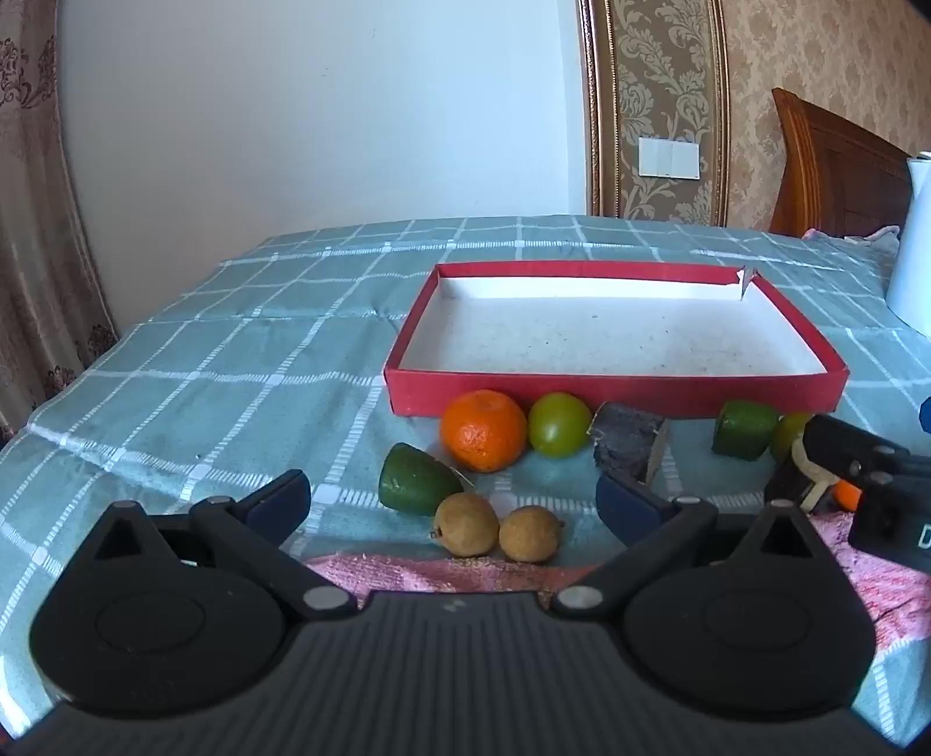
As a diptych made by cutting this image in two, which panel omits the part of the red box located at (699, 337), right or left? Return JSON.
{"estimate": "left"}

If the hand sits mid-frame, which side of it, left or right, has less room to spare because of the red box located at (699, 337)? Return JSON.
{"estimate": "right"}

